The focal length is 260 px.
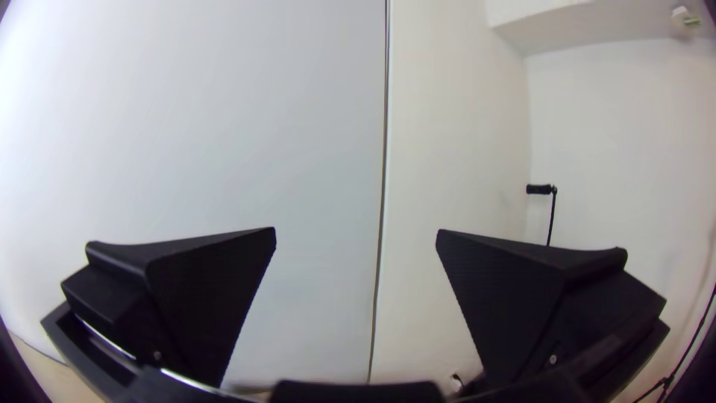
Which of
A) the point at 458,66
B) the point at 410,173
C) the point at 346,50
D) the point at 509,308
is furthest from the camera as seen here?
the point at 458,66

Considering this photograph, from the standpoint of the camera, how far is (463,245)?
0.276 ft

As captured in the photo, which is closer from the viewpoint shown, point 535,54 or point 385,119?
point 385,119

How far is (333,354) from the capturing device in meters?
0.587

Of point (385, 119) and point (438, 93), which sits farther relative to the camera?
point (438, 93)

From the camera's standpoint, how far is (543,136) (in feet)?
3.262

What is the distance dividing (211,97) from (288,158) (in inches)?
8.07

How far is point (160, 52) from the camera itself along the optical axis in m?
0.359

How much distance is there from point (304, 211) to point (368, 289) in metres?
0.283

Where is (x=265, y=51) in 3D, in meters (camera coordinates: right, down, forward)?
(-0.192, -0.252, 0.476)

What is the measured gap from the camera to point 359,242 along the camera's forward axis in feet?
2.005

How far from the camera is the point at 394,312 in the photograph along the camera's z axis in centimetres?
67.9

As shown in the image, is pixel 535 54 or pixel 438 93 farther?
pixel 535 54

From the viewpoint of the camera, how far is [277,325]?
1.675 ft

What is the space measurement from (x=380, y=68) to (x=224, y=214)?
0.501 meters

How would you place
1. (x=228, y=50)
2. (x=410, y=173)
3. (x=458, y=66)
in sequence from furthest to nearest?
(x=458, y=66) > (x=410, y=173) > (x=228, y=50)

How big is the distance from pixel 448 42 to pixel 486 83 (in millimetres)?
238

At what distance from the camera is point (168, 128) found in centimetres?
39.0

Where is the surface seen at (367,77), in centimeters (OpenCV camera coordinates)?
(2.6, -22.9, 60.1)

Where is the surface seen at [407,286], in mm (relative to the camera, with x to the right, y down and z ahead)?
(150, 345, 694)

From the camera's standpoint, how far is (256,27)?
45.9 centimetres

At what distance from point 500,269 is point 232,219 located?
49.9 centimetres

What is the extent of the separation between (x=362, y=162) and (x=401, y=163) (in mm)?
117
